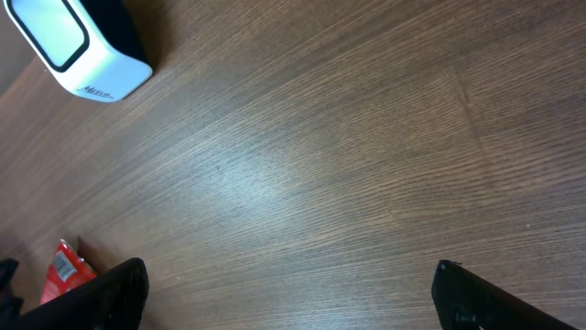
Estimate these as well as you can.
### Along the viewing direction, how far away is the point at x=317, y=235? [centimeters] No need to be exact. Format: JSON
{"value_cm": 27}

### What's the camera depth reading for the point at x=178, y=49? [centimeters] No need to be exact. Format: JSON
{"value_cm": 32}

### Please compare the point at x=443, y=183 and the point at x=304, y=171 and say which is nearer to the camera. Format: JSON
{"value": "point at x=443, y=183"}

